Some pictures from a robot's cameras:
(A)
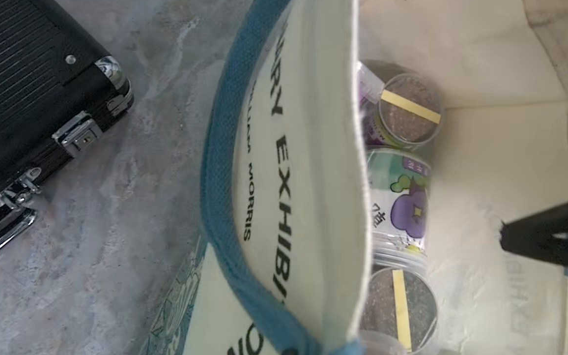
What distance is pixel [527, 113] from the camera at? 0.212 m
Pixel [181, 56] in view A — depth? 0.326 m
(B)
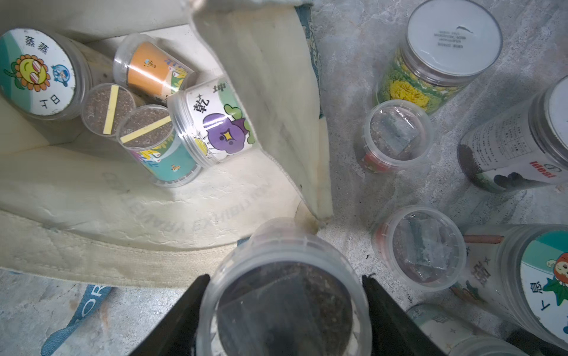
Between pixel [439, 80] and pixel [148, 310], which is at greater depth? pixel [148, 310]
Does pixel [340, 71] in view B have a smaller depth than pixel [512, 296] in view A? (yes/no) no
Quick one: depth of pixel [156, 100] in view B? 0.236 m
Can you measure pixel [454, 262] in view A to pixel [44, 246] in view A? 0.319 m
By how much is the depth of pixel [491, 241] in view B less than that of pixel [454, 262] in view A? 0.082 m
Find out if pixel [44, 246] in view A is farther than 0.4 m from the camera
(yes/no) no
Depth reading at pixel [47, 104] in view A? 0.232 m
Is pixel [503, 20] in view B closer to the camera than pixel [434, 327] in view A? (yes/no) no
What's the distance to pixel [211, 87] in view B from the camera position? 0.187 m
